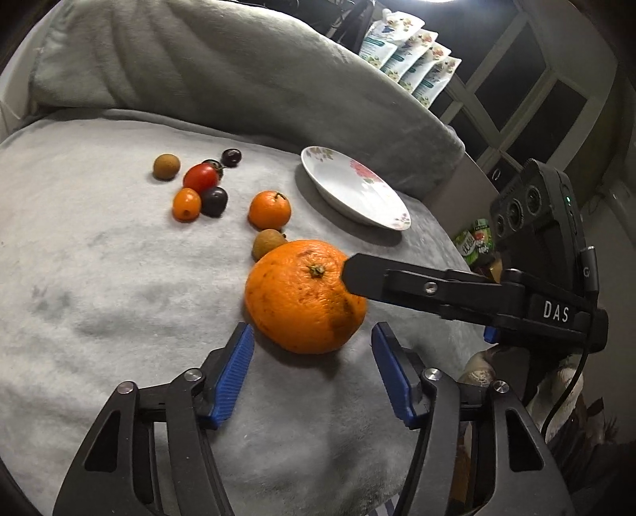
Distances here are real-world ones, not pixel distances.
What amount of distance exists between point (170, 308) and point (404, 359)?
0.420 ft

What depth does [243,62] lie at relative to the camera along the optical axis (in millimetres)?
218

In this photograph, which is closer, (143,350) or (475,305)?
(475,305)

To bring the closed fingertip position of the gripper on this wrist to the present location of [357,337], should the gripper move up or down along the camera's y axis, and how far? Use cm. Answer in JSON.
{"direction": "down", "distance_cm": 2.2}

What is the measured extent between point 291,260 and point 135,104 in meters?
0.327

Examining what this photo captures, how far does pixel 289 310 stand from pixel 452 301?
7.6 cm

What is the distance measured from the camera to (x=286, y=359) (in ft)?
0.470

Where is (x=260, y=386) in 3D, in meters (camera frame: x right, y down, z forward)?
(-0.030, 0.069, 0.124)

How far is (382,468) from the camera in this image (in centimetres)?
11.4

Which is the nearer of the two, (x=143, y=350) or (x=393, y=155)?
(x=143, y=350)

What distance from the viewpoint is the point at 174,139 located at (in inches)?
9.36

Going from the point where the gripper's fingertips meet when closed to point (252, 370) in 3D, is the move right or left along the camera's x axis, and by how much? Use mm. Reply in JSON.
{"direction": "left", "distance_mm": 35}

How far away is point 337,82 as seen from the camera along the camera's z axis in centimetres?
27.9

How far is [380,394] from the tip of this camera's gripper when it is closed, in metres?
0.082

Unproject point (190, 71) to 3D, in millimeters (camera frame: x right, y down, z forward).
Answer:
(-153, -241, 204)

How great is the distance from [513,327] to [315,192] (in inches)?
10.98

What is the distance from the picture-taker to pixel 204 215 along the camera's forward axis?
0.625 ft

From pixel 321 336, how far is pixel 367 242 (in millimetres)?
186

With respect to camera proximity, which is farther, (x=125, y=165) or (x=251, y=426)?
(x=125, y=165)

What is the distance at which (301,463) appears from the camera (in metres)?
0.100

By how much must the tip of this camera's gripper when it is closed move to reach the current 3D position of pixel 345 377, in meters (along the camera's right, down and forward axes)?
(0.022, 0.042, 0.022)

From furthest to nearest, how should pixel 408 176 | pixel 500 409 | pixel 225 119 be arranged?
pixel 408 176
pixel 225 119
pixel 500 409

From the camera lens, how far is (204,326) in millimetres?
131

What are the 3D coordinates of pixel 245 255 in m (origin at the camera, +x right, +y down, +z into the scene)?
(-0.053, -0.007, 0.186)

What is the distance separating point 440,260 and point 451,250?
104 mm

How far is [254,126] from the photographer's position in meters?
0.312

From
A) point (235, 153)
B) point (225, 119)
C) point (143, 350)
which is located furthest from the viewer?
point (225, 119)
